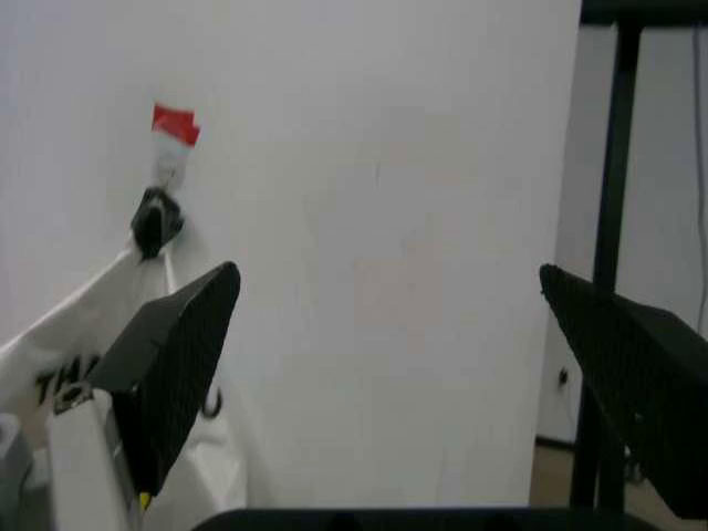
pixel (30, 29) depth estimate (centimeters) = 44
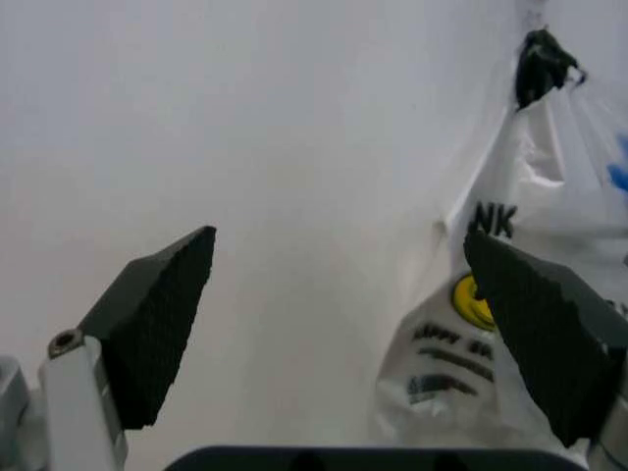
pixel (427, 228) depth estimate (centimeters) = 44
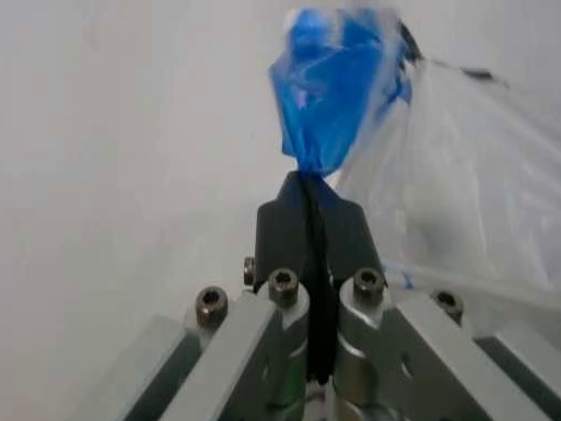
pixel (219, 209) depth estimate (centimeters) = 39
